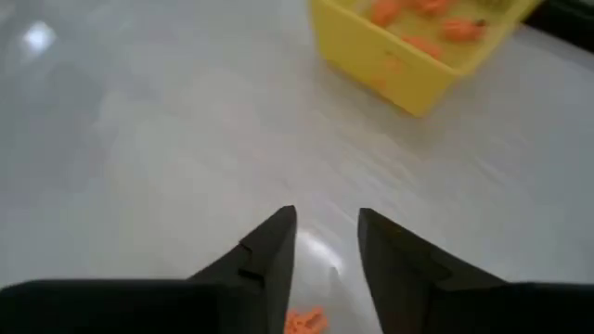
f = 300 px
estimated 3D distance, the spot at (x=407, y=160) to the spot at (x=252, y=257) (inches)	6.0
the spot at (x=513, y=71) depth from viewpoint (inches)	9.0
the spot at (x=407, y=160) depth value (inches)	7.7
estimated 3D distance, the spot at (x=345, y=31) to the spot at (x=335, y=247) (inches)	5.2
